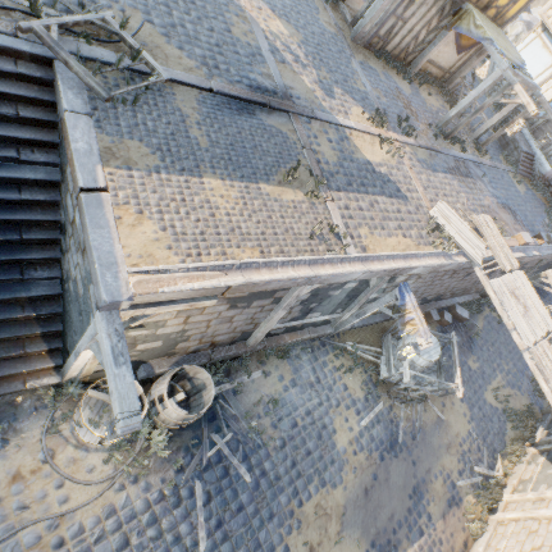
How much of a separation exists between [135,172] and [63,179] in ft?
4.07

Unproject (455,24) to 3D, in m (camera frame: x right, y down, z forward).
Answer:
(6.39, -8.93, 13.58)

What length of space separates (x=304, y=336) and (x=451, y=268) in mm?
4596

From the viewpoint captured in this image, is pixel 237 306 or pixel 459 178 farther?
pixel 459 178

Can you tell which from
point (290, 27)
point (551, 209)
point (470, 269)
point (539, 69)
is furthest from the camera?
point (539, 69)

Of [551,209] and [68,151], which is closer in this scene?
[68,151]

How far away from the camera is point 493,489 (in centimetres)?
1207

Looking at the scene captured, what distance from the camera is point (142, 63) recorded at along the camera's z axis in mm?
7508

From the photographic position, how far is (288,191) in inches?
328

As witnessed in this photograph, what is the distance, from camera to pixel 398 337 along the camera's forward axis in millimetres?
11932

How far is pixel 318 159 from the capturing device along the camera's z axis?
9398 mm

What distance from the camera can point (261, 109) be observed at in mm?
9126

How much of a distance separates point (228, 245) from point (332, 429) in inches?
234

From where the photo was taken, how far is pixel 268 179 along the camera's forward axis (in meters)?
8.17

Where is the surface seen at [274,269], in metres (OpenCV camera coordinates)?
(0.02, -0.12, 7.13)

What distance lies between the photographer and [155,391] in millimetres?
7778

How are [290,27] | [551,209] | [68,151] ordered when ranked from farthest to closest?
[551,209], [290,27], [68,151]

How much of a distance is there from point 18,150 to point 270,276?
429 cm

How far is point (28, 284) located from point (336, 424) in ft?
24.1

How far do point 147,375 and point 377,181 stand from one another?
7056 mm

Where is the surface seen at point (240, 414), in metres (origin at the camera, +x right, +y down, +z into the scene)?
(-0.72, 3.00, 9.21)

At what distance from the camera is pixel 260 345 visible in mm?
9832

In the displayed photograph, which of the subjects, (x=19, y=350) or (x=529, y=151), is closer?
(x=19, y=350)
